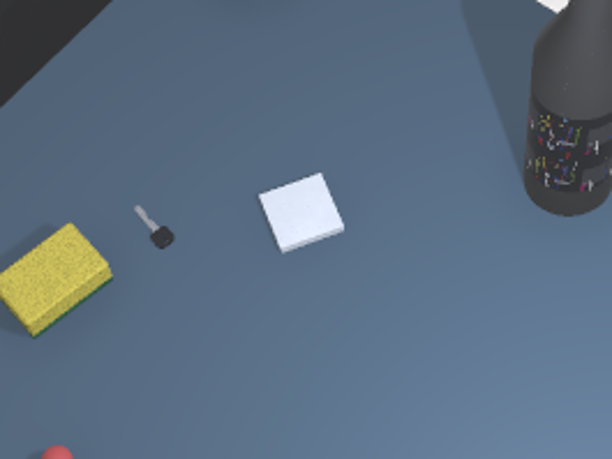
what is distance of the sponge near (x=51, y=280) to the camera
Roughly is fine.
1.4 m
What's the distance to point (x=45, y=448) from the camera position? Roughly is fine.
1.3 m
Find the distance between the sponge near (x=51, y=280) and point (x=296, y=224). Roughly is fine.
0.2 m
Has point (x=56, y=271) got more than 0.6 m of space between it and the camera? Return a boolean.
true
In this photo, does point (x=21, y=298) lie less than 2 m from the point the shot was taken from? Return a boolean.
true
Is point (x=359, y=144) in excess of 3 m from the lens? Return a boolean.
false
What's the depth to point (x=26, y=264)? Roughly is fine.
1.4 m
